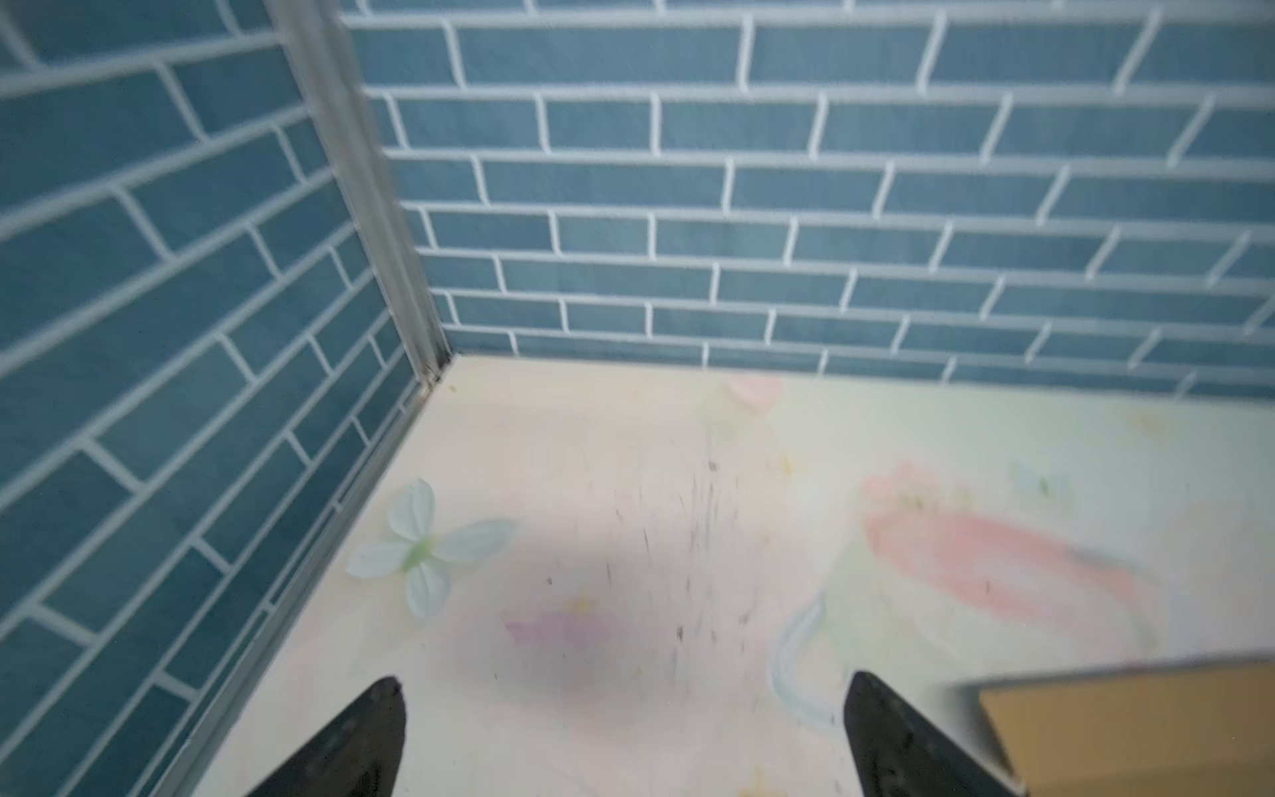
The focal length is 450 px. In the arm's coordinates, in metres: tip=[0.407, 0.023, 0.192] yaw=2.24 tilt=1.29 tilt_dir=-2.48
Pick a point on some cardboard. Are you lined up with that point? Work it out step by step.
Cardboard: pixel (1144, 734)
Going straight down, the gripper lands: below the picture
Error right in the picture ≈ 0.292 m
Error up in the picture ≈ 0.038 m
Picture right, in the arm's axes = (cos(yaw), sin(yaw)) = (cos(2.24), sin(2.24)) = (-0.620, 0.784)
Picture up, in the arm's axes = (-sin(yaw), cos(yaw)) = (-0.784, -0.620)
Move = error right × picture right + error up × picture up = 0.292 × (-0.620, 0.784) + 0.038 × (-0.784, -0.620) = (-0.211, 0.205) m
Goal = tip + move = (0.407, 0.023) + (-0.211, 0.205) = (0.196, 0.228) m
Distance to move = √((-0.211)² + 0.205²) = 0.294 m
Lined up (within 0.02 m)? 0.294 ≥ 0.02, so no
